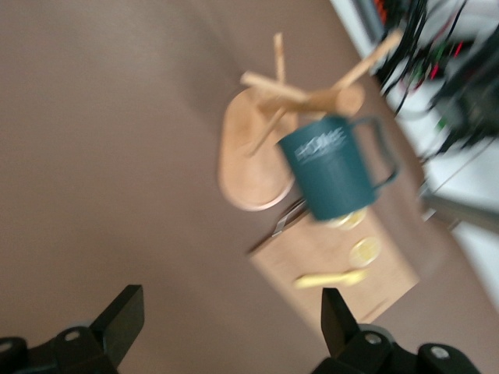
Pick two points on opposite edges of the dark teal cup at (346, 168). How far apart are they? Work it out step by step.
Physical size: about 9.8 cm
Endpoints: (323, 118), (364, 207)
Apparent size = sqrt((364 - 323)^2 + (207 - 118)^2) = 98 px
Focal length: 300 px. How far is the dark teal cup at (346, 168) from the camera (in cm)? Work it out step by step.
Distance = focal length * physical size / apparent size = 300 * 9.8 / 98 = 30.0 cm
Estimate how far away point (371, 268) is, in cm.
64.9
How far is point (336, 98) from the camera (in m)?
0.26
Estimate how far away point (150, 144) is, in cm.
50.2
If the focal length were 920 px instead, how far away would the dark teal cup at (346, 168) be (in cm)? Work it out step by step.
Distance = focal length * physical size / apparent size = 920 * 9.8 / 98 = 92.0 cm
